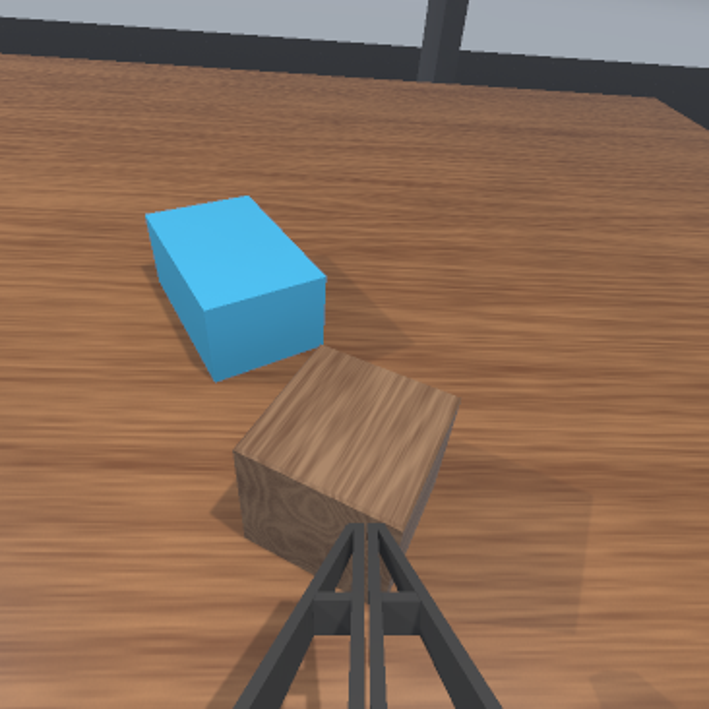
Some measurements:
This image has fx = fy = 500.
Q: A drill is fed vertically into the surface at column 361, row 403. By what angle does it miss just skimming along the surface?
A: 90 degrees
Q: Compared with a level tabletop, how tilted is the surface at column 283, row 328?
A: 90 degrees
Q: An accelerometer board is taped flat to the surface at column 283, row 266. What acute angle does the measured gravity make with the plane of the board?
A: 90 degrees
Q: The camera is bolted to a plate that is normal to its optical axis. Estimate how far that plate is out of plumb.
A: 43 degrees
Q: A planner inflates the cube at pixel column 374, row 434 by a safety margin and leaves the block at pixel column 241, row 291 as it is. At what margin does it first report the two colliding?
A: 0.046 metres
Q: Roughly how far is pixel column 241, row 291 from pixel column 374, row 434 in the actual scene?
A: 0.093 metres
